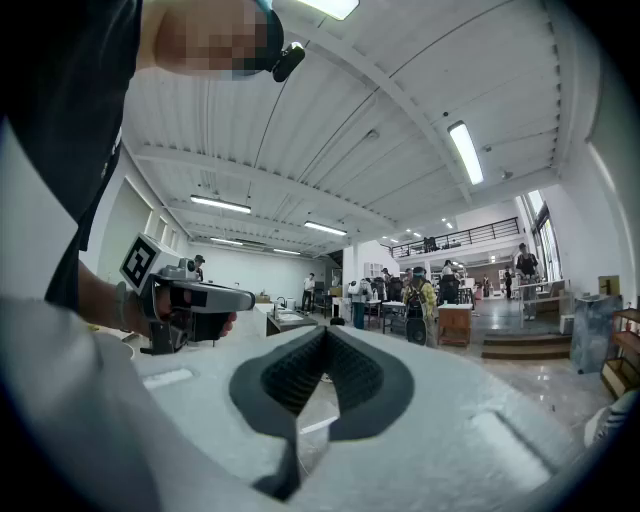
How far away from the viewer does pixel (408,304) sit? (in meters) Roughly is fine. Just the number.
2.14

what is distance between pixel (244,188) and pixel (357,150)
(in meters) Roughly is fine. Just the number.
2.15

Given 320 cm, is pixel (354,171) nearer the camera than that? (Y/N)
Y

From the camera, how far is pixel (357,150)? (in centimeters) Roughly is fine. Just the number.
176

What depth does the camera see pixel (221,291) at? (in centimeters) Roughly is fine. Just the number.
16

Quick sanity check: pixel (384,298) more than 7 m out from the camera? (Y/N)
N

